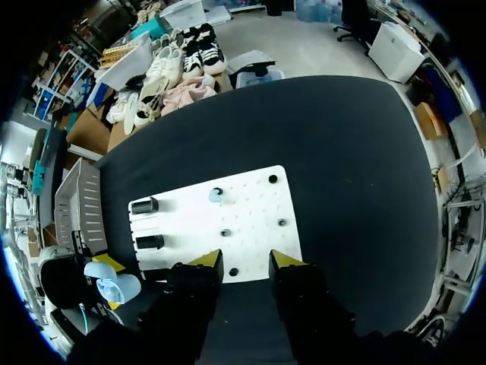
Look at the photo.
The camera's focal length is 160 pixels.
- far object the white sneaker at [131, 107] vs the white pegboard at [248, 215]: white sneaker
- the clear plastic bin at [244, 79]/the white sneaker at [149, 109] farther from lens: clear plastic bin
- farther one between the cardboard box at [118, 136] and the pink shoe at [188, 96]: cardboard box
